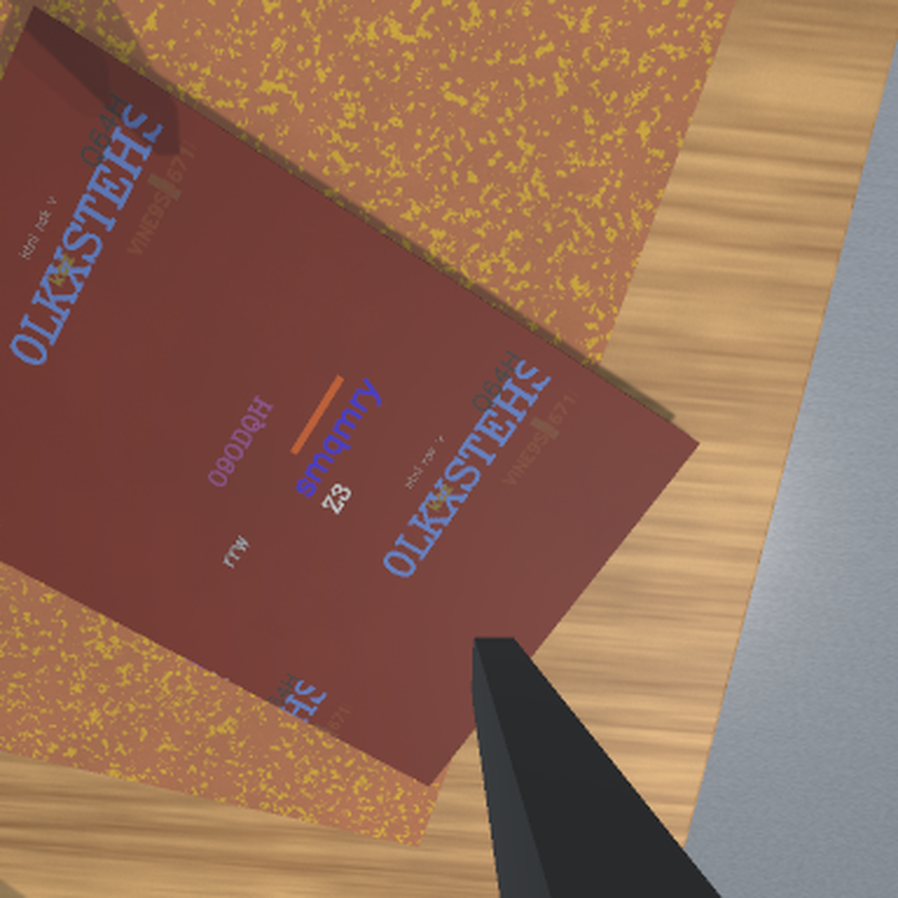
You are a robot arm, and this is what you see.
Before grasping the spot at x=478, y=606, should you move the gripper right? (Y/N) Y
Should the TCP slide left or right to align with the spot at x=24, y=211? Pretty sure it's left.
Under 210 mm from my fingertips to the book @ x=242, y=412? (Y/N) Y
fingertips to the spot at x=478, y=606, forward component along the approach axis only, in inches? Around 4.8 in forward.
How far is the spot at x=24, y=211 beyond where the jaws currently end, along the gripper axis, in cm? The spot at x=24, y=211: 11.8 cm.
